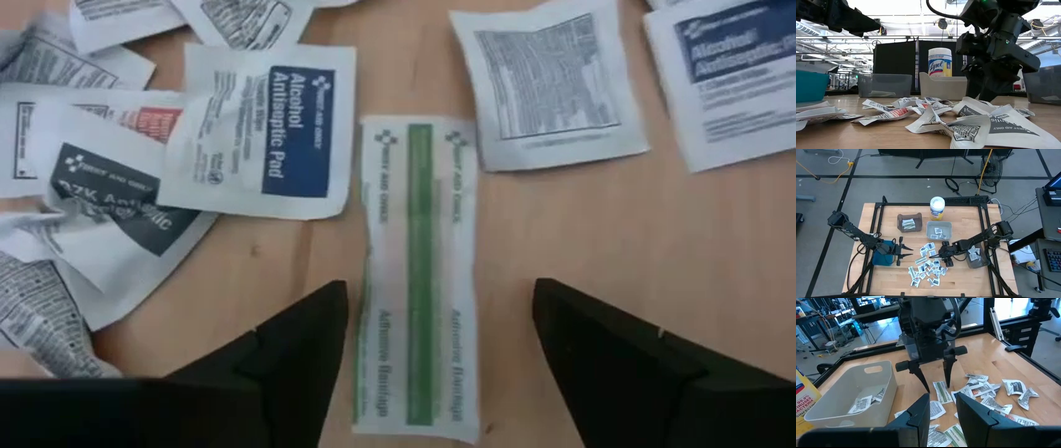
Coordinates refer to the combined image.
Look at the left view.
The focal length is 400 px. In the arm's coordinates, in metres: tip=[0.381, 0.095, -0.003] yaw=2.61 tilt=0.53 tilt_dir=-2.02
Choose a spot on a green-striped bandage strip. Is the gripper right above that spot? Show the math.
Green-striped bandage strip: pixel (417, 274)
Going straight down, the gripper lands at: (439, 293)
Error right in the image ≈ -0.006 m
Error up in the image ≈ 0.006 m
Image right, in the arm's axes = (cos(yaw), sin(yaw)) = (cos(2.61), sin(2.61)) = (-0.862, 0.507)
Image up, in the arm's axes = (-sin(yaw), cos(yaw)) = (-0.507, -0.862)
Move = error right * image right + error up * image up = -0.006 * (-0.862, 0.507) + 0.006 * (-0.507, -0.862) = (0.002, -0.008) m
Goal = tip + move = (0.381, 0.095) + (0.002, -0.008) = (0.383, 0.087) m
Length of the move = sqrt(0.002^2 + (-0.008)^2) = 0.008 m
Lined up (within 0.02 m)? 0.008 < 0.02, so yes
